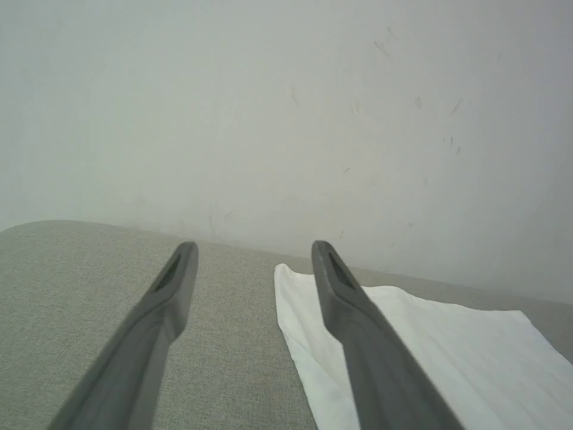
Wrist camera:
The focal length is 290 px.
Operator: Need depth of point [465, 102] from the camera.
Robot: 19 in
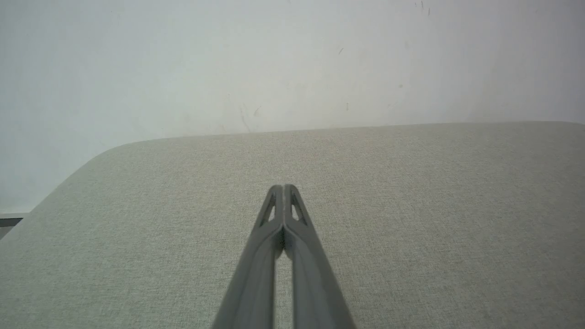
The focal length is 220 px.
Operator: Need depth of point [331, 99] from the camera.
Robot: 22 in
